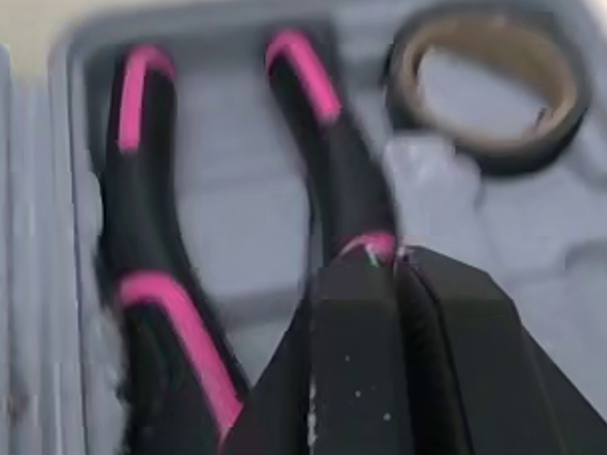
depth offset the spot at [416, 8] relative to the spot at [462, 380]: 10.8 centimetres
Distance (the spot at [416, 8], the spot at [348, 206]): 5.8 centimetres
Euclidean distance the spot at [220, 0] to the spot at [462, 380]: 12.6 centimetres
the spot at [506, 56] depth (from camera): 17.4 centimetres
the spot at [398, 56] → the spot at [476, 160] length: 3.0 centimetres
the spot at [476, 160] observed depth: 15.8 centimetres
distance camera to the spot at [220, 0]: 17.2 centimetres
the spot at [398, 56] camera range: 17.0 centimetres
